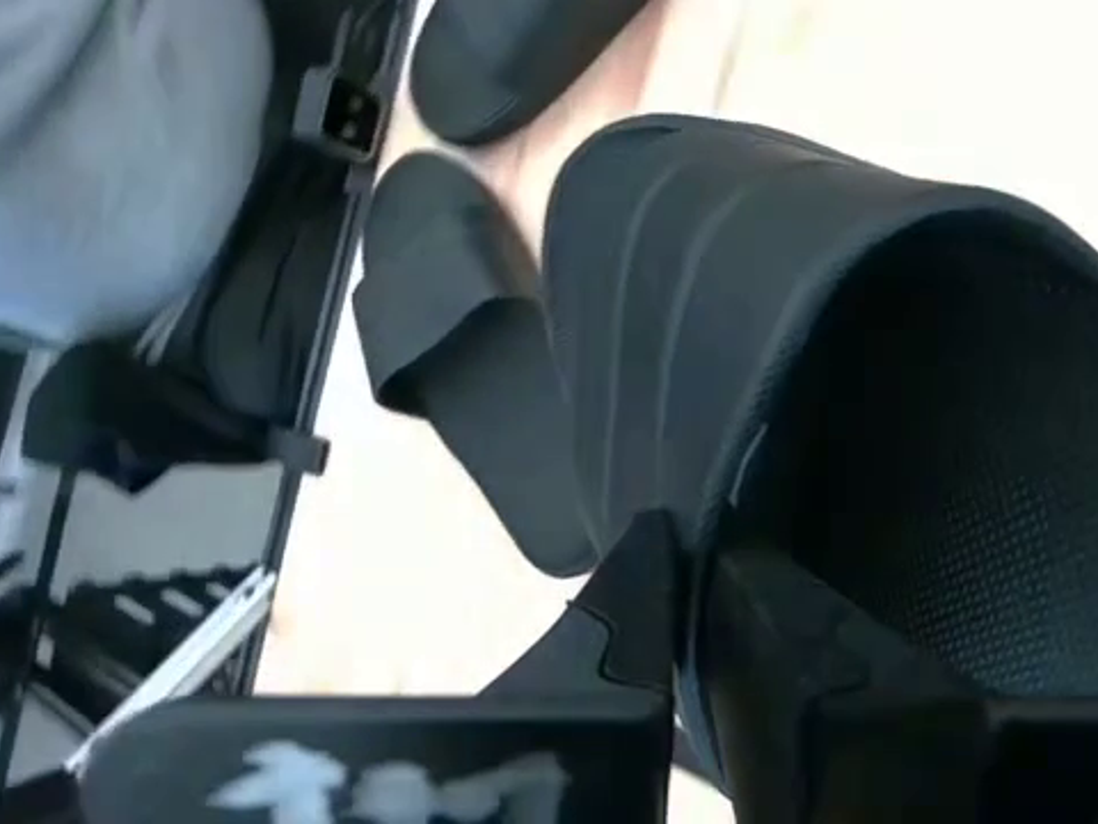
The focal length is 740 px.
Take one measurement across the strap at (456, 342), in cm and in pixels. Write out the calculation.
True span ≈ 22.2 cm
Edges: (415, 157), (494, 512)
Span in the image = √((494 − 415)² + (512 − 157)²) = 364 px
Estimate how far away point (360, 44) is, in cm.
47.8
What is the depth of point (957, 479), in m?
0.14
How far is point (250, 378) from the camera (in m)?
0.54
